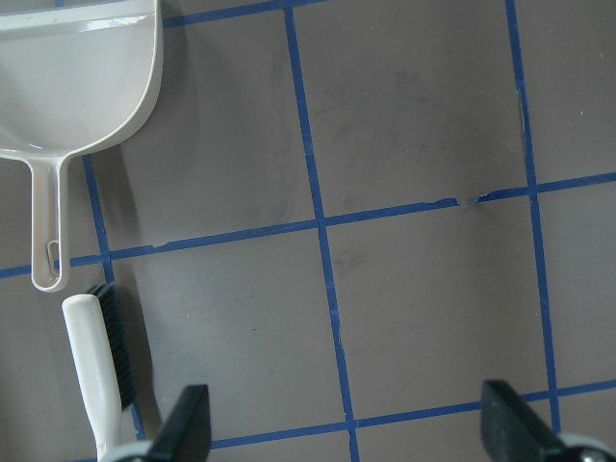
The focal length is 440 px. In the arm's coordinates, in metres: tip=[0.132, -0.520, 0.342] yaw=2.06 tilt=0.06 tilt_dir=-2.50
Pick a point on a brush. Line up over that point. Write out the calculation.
Brush: pixel (92, 315)
Spot straight below the gripper: (325, 272)
Gap right in the image ≈ -0.239 m
Gap up in the image ≈ -0.032 m
Image right, in the arm's axes = (cos(yaw), sin(yaw)) = (cos(2.06), sin(2.06)) = (-0.470, 0.883)
Image up, in the arm's axes = (-sin(yaw), cos(yaw)) = (-0.883, -0.470)
Move = gap right · image right + gap up · image up = -0.239 · (-0.470, 0.883) + (-0.032) · (-0.883, -0.470) = (0.141, -0.196) m
Goal = tip + move = (0.132, -0.520) + (0.141, -0.196) = (0.273, -0.716) m
Distance to move = √(0.141² + (-0.196)²) = 0.241 m
Lined up already (within 0.02 m)? 0.241 ≥ 0.02, so no
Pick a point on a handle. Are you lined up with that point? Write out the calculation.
Handle: pixel (50, 192)
Spot straight below the gripper: (325, 272)
Gap right in the image ≈ -0.275 m
Gap up in the image ≈ 0.094 m
Image right, in the arm's axes = (cos(yaw), sin(yaw)) = (cos(2.06), sin(2.06)) = (-0.470, 0.883)
Image up, in the arm's axes = (-sin(yaw), cos(yaw)) = (-0.883, -0.470)
Move = gap right · image right + gap up · image up = -0.275 · (-0.470, 0.883) + 0.094 · (-0.883, -0.470) = (0.046, -0.287) m
Goal = tip + move = (0.132, -0.520) + (0.046, -0.287) = (0.178, -0.807) m
Distance to move = √(0.046² + (-0.287)²) = 0.291 m
Lined up (within 0.02 m)? 0.291 ≥ 0.02, so no
